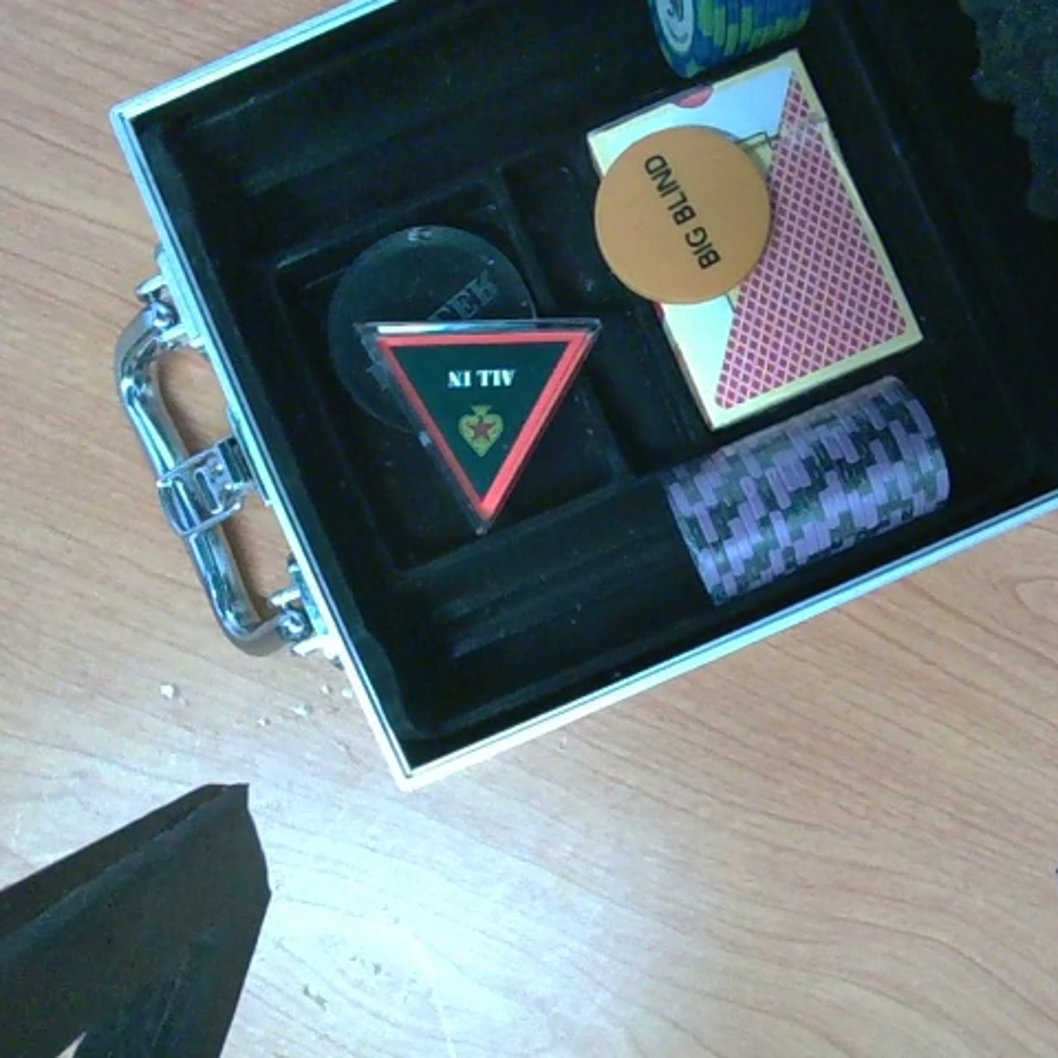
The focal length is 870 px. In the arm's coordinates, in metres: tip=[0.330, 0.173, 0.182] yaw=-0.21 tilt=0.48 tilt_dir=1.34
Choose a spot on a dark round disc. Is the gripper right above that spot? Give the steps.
Dark round disc: at (426, 274)
Spot straight below the gripper: (661, 670)
Gap right in the picture ~ -0.070 m
Gap up in the picture ~ 0.114 m
Picture right, in the arm's axes = (cos(yaw), sin(yaw)) = (cos(-0.21), sin(-0.21)) = (0.978, -0.208)
Picture up, in the arm's axes = (-sin(yaw), cos(yaw)) = (0.208, 0.978)
Move = gap right * picture right + gap up * picture up = -0.070 * (0.978, -0.208) + 0.114 * (0.208, 0.978) = (-0.045, 0.126) m
Target = tip + move = (0.330, 0.173) + (-0.045, 0.126) = (0.285, 0.299) m
Distance to move = sqrt((-0.045)**2 + 0.126**2) = 0.134 m
Lined up (within 0.02 m)? 0.134 >= 0.02, so no
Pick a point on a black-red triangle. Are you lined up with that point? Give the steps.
Black-red triangle: at (486, 386)
Spot straight below the gripper: (661, 670)
Gap right in the picture ~ -0.051 m
Gap up in the picture ~ 0.079 m
Picture right, in the arm's axes = (cos(yaw), sin(yaw)) = (cos(-0.21), sin(-0.21)) = (0.978, -0.208)
Picture up, in the arm's axes = (-sin(yaw), cos(yaw)) = (0.208, 0.978)
Move = gap right * picture right + gap up * picture up = -0.051 * (0.978, -0.208) + 0.079 * (0.208, 0.978) = (-0.033, 0.088) m
Target = tip + move = (0.330, 0.173) + (-0.033, 0.088) = (0.297, 0.261) m
Distance to move = sqrt((-0.033)**2 + 0.088**2) = 0.094 m
Lined up (within 0.02 m)? 0.094 >= 0.02, so no
